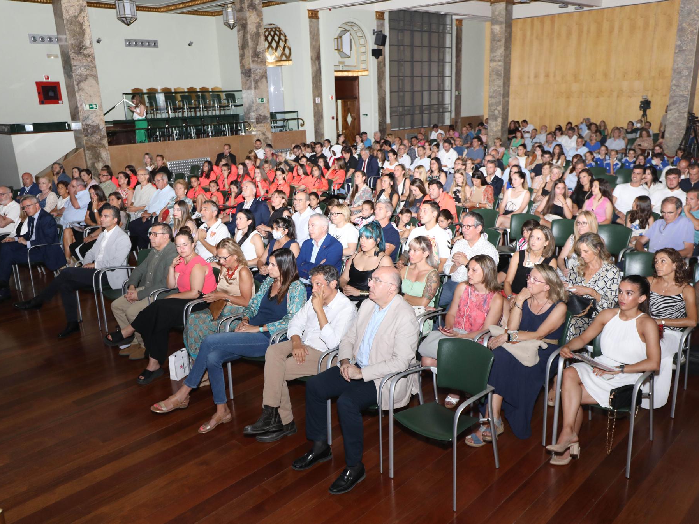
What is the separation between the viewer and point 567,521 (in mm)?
2838

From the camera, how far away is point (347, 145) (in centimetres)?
1229

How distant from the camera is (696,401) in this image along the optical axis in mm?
3863

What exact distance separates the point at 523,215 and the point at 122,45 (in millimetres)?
14620

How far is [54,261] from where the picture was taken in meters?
6.54

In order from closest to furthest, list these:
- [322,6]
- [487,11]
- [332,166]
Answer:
[332,166], [322,6], [487,11]

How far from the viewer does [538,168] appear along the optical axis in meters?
9.62

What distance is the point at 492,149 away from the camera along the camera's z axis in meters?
10.7

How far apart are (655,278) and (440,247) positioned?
69.8 inches

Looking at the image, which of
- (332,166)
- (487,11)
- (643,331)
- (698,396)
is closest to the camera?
(643,331)

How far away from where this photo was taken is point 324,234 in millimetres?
4994

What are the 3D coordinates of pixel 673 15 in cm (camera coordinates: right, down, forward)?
(978, -744, 1681)

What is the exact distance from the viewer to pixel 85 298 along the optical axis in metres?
6.50

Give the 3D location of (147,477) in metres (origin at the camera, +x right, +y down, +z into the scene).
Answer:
(-1.20, 1.28, 3.36)

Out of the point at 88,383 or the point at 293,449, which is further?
the point at 88,383

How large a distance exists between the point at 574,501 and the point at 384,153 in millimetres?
9031

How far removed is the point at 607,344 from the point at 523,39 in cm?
1958

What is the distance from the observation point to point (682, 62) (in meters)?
10.2

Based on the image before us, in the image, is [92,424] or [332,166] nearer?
[92,424]

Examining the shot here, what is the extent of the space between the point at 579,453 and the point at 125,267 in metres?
4.24

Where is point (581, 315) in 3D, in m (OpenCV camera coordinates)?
(1.57, 0.36, 3.77)

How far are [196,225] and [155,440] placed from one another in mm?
3851
